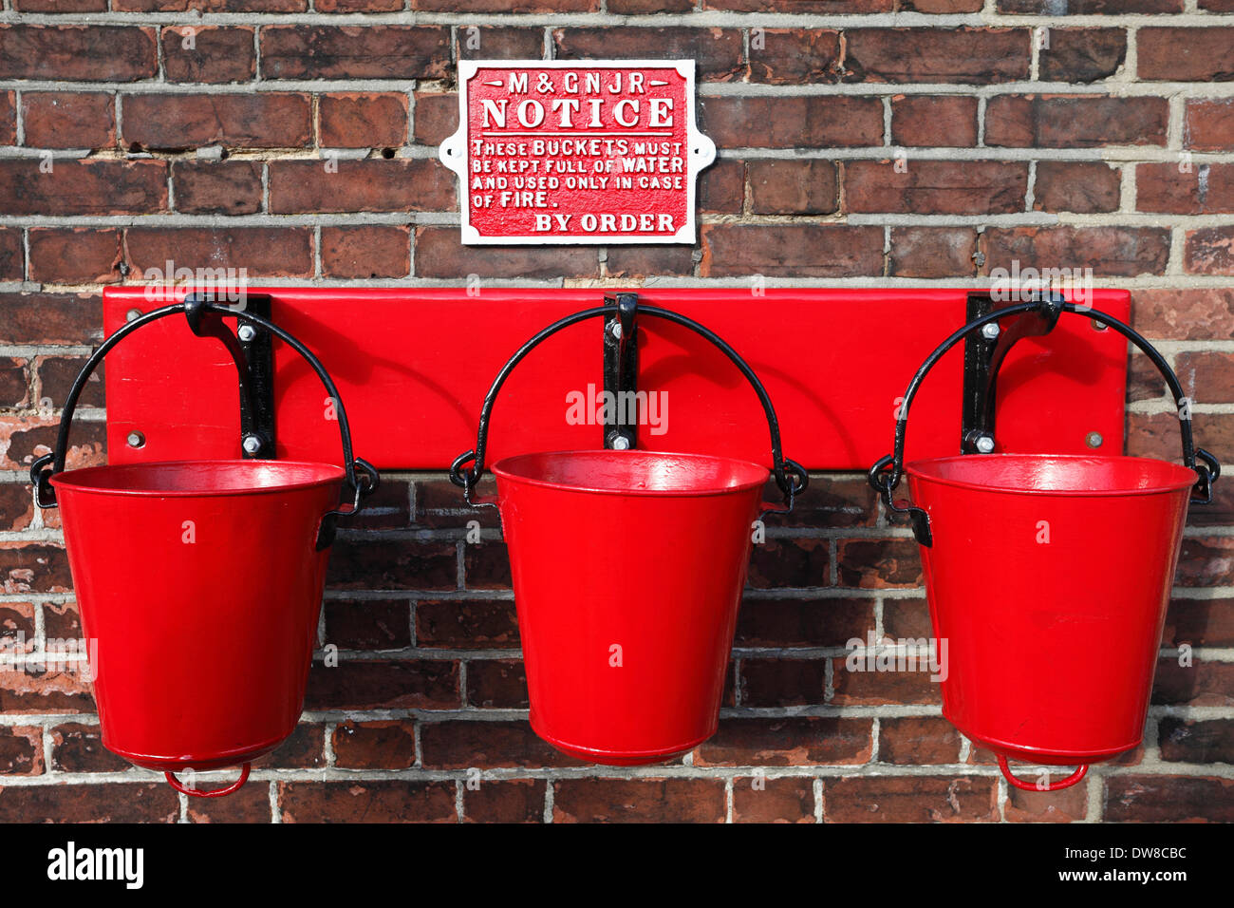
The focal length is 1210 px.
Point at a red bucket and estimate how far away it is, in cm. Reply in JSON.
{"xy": [197, 590], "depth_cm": 120.3}
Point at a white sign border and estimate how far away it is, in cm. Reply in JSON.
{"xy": [694, 156], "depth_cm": 144.1}
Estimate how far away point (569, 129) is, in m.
1.437
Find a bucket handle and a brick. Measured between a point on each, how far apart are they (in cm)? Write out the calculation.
Bucket handle: at (781, 466), depth ≈ 128.3 cm
Brick: at (354, 52), depth ≈ 142.6 cm
Gap in the image plane ≈ 68.3 cm
Depth gap = 142.6 - 128.3 = 14.3 cm
Total distance = sqrt(gap in the image plane^2 + depth gap^2) = sqrt(68.3^2 + 14.3^2) = 69.8 cm
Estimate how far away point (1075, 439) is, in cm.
143.1
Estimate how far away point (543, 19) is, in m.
1.425
